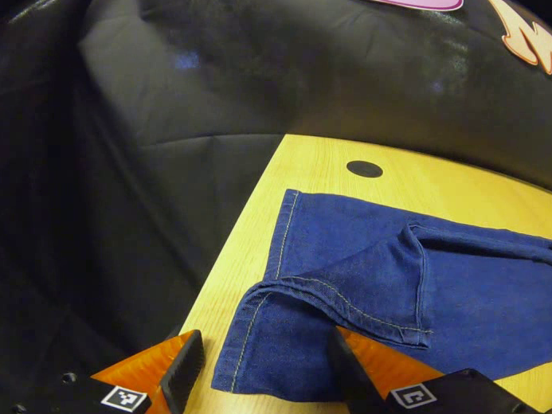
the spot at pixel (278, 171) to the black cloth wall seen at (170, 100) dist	28.1 centimeters
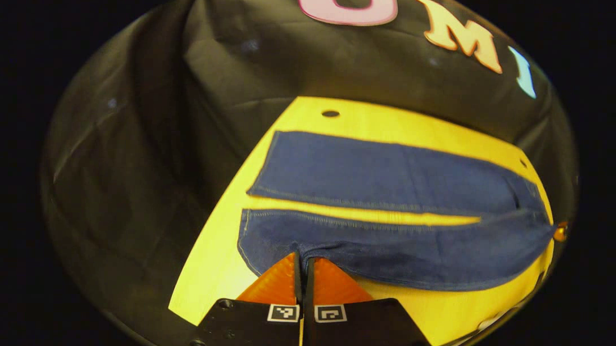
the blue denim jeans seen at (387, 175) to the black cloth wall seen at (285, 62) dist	33.7 centimeters
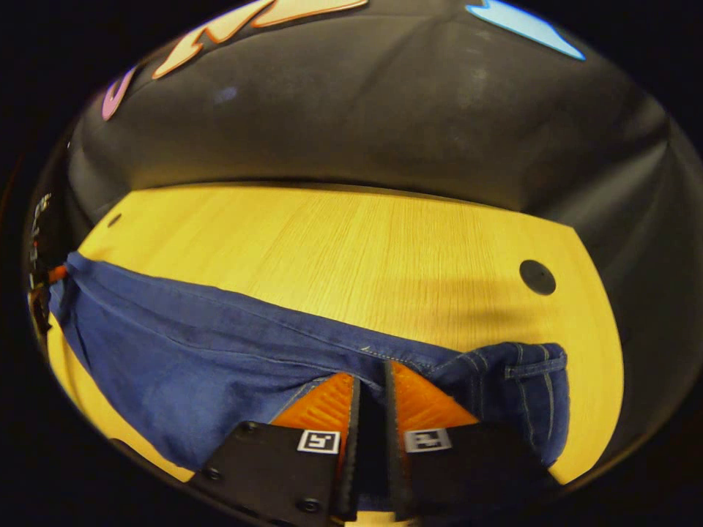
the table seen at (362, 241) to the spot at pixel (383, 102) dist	18.1 centimeters
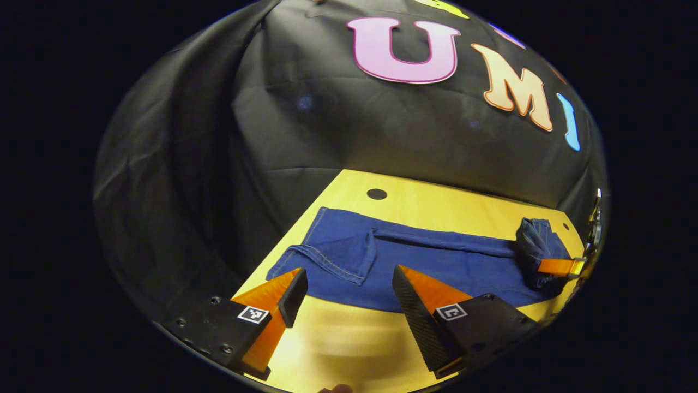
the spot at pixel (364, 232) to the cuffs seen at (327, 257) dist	9.0 centimeters
